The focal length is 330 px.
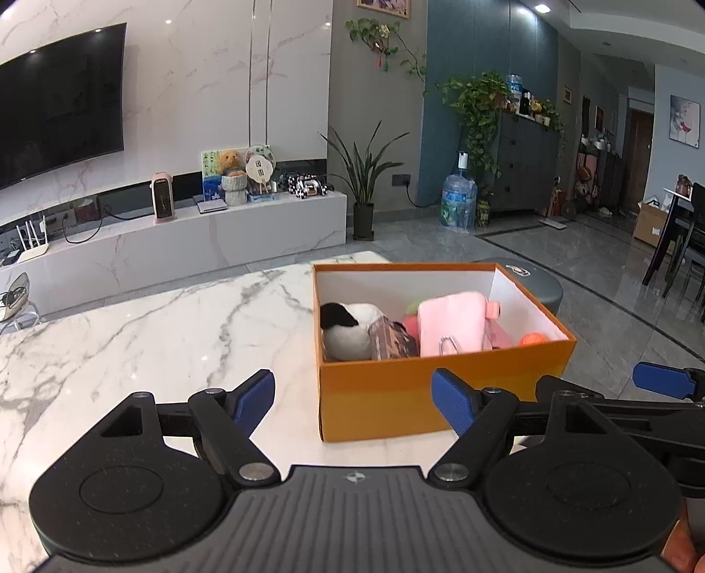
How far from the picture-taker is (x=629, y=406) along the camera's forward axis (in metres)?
0.093

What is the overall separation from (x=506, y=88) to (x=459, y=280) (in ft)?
8.164

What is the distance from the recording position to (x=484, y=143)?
231.6 cm

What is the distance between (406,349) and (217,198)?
1.677 meters

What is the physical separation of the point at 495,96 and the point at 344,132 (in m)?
1.280

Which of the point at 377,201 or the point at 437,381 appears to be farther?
the point at 377,201

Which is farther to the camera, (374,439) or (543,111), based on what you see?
(543,111)

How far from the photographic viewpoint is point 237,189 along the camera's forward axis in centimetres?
162.5

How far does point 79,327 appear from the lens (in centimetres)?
48.5

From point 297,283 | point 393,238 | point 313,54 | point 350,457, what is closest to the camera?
point 350,457

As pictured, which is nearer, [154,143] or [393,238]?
[154,143]

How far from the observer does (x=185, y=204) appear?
1673 millimetres

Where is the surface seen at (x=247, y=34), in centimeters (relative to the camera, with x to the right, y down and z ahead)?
(-58.1, -140.3, 138.7)

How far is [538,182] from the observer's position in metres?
2.770

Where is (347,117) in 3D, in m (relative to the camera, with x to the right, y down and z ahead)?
(-0.035, -1.084, 1.948)

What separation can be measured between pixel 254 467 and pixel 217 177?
6.085 ft

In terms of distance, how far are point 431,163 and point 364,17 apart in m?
1.244

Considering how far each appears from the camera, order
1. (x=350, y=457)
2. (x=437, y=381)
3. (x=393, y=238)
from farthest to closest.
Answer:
(x=393, y=238) > (x=350, y=457) > (x=437, y=381)

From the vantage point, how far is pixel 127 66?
1.129 metres

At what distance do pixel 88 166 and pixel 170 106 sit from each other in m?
0.542

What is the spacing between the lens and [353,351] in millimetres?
382

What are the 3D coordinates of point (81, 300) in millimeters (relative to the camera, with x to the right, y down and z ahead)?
(-1381, 60, 1275)

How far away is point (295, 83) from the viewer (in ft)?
5.475
